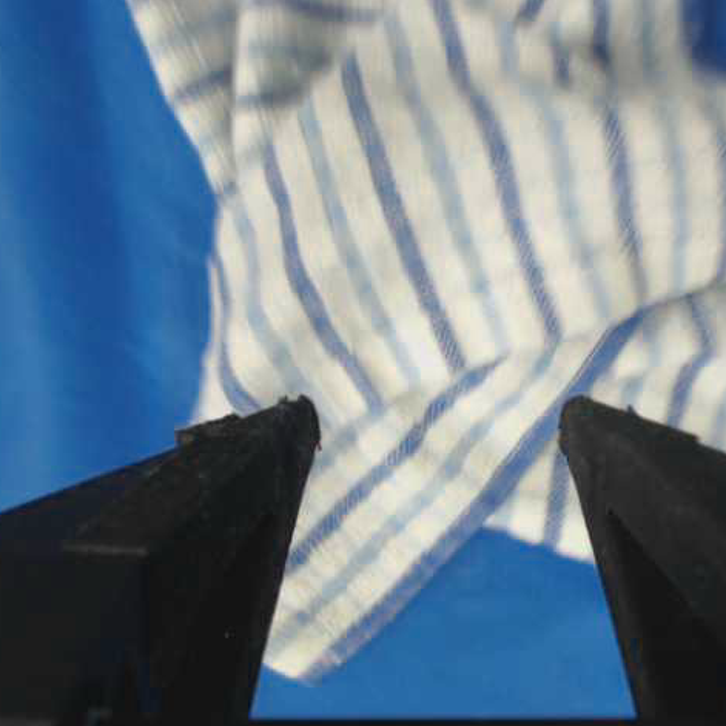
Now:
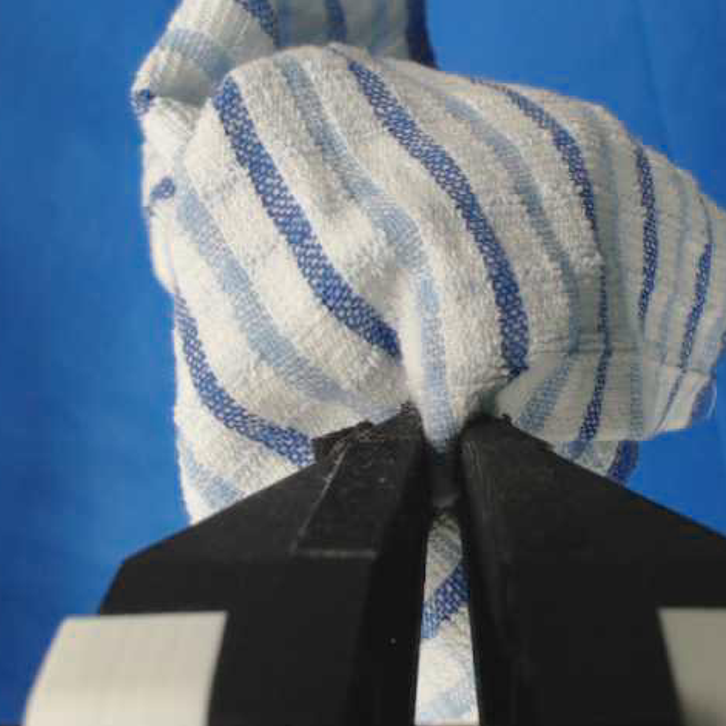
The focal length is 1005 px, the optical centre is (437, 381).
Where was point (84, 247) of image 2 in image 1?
out of view
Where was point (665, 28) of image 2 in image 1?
out of view
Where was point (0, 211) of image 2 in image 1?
out of view
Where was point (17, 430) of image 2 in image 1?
out of view
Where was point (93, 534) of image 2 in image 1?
out of view
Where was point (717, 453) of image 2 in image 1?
out of view
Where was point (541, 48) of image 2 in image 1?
out of view
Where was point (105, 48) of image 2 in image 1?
out of view
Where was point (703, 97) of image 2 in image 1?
out of view
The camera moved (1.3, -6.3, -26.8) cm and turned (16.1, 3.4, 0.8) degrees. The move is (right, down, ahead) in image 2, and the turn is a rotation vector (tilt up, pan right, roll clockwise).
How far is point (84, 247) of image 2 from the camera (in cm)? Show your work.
Same point in image 1: out of view, so can't triangulate
Depth ≈ 55.6 cm
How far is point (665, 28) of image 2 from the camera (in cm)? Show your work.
Same point in image 1: out of view, so can't triangulate
Depth ≈ 59.6 cm
